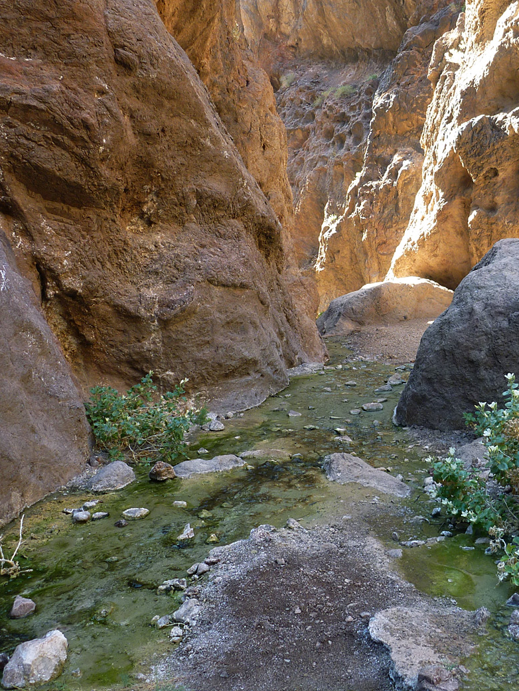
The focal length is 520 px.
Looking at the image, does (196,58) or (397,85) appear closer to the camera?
(196,58)

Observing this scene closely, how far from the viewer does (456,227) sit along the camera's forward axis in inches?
501

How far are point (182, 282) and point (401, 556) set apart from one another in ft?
11.8

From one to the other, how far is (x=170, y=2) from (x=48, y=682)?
7373 millimetres

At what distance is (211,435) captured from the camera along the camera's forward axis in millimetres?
4585

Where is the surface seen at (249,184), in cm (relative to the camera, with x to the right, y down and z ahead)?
(-12, -197, 640)

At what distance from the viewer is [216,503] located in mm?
3080

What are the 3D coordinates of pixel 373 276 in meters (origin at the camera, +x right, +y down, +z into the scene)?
(4.01, -2.43, 18.32)

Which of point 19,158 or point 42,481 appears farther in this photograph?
point 19,158

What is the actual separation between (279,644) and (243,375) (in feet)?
13.4

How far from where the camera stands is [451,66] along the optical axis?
13.3 metres

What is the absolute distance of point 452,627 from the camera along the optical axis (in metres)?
1.79

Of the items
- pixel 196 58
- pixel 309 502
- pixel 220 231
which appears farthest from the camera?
pixel 196 58

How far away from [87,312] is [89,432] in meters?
1.19

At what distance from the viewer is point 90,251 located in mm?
4598

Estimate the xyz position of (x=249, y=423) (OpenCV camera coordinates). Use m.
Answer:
(-0.09, 0.74, 4.96)

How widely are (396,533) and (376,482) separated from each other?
25.1 inches

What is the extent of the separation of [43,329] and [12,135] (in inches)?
59.4

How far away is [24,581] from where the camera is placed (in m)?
2.27

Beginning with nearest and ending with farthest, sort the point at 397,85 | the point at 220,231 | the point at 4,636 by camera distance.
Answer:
the point at 4,636 → the point at 220,231 → the point at 397,85

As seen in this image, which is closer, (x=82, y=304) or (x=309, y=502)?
(x=309, y=502)

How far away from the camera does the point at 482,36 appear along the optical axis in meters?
11.6

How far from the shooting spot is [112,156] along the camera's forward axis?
14.9 ft
